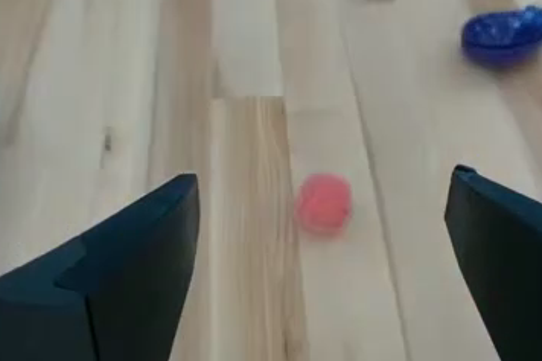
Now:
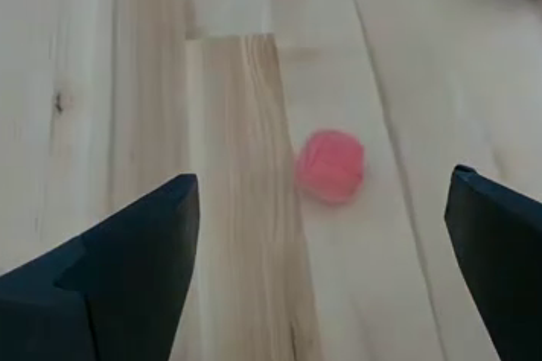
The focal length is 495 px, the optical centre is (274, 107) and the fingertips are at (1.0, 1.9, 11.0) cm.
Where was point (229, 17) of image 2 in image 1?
[248, 82]
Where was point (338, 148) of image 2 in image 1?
[330, 189]
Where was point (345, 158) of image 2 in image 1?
[336, 198]
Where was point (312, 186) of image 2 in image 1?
[308, 220]
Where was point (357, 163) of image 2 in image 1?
[345, 202]
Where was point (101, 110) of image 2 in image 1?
[141, 151]
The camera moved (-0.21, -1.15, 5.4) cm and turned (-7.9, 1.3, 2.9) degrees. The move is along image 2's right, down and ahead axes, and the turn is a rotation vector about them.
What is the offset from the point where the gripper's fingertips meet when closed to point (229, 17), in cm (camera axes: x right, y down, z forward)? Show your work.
In image 1: (248, 82)
Lens distortion: small
Without the rotation = (248, 82) rotated by (7.9, -1.3, -2.9) degrees = (233, 14)
Parallax in x = 233 - 229 = 4 px, too small to triangulate
Estimated depth ≈ 24.9 cm
Right of the camera = (x - centre x) · depth / focal length = (229 - 274) · 24.9 / 495 = -2.3 cm
Down from the camera = (y - centre y) · depth / focal length = (17 - 107) · 24.9 / 495 = -4.5 cm
Offset = (right, down, depth) - fingertips = (-2.3, -4.5, 24.9) - (1.0, 1.9, 11.0) = (-3.3, -6.4, 13.9) cm
Would the fingertips close on that exact spot? no
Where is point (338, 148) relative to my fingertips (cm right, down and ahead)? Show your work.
In image 1: (330, 189)
Lens distortion: small
Without the rotation = (330, 189) rotated by (7.9, -1.3, -2.9) degrees = (320, 117)
Parallax in y = 117 - 148 = -31 px
Pixels from centre = 117 - 107 = 10 px
Depth = (focal length · move down - pixels from centre · move ahead) / parallax = (495 · (-1.15) - 10 · 5.4) / (-31) = (-569.25 - 54) / (-31) = -623.25 / (-31) = 20.1 cm
Right of the camera = (x - centre x) · depth / focal length = (338 - 274) · 20.1 / 495 = 2.6 cm
Down from the camera = (y - centre y) · depth / focal length = (148 - 107) · 20.1 / 495 = 1.7 cm
Offset = (right, down, depth) - fingertips = (2.6, 1.7, 20.1) - (1.0, 1.9, 11.0) = (1.6, -0.2, 9.1) cm
Would the fingertips close on that exact spot? no
